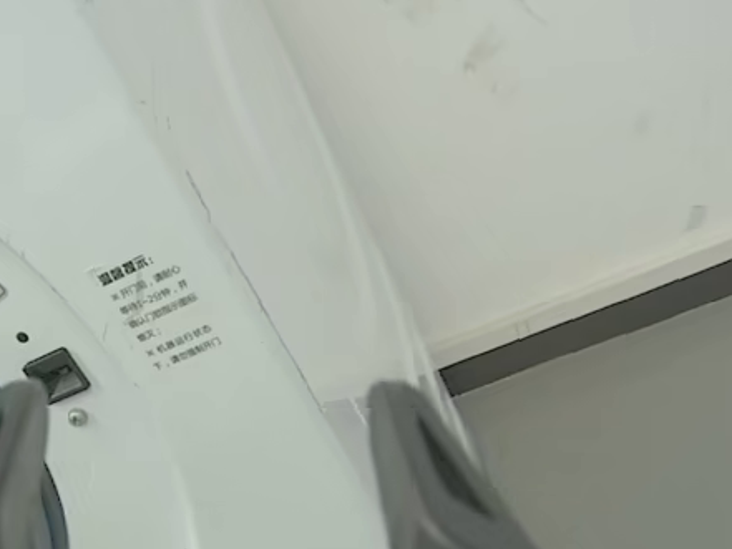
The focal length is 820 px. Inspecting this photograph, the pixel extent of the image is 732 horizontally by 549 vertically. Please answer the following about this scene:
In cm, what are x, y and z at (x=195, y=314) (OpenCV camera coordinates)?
(-6.4, 1.4, 30.1)

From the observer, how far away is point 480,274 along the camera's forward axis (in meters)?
0.985

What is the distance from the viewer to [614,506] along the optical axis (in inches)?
31.76

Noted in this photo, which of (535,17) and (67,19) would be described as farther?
(535,17)

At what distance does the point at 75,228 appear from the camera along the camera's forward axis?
11.15 inches

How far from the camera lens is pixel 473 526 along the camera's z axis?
0.284 ft

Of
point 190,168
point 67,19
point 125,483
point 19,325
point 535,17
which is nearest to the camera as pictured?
point 67,19

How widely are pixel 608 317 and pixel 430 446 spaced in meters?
0.943

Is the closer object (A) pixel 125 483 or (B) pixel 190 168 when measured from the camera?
(B) pixel 190 168

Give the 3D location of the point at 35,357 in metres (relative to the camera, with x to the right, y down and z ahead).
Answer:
(-0.140, 0.034, 0.328)

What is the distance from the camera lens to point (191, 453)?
328 millimetres

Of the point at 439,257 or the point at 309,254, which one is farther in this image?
the point at 439,257

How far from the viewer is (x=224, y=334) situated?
30.6cm

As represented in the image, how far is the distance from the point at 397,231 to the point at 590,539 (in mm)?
381

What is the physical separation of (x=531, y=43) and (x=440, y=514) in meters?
0.849

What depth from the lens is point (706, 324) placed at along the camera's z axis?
98.3cm

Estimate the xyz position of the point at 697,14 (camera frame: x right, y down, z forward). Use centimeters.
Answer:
(30.9, -24.6, 88.2)

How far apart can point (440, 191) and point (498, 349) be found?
21.0 centimetres

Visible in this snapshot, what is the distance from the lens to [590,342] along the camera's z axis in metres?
1.018

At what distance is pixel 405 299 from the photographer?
38.89 inches

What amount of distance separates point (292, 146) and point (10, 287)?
0.286m

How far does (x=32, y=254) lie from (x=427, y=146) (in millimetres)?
673

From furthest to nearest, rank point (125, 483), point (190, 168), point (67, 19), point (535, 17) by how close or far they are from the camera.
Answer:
point (535, 17) > point (125, 483) > point (190, 168) > point (67, 19)
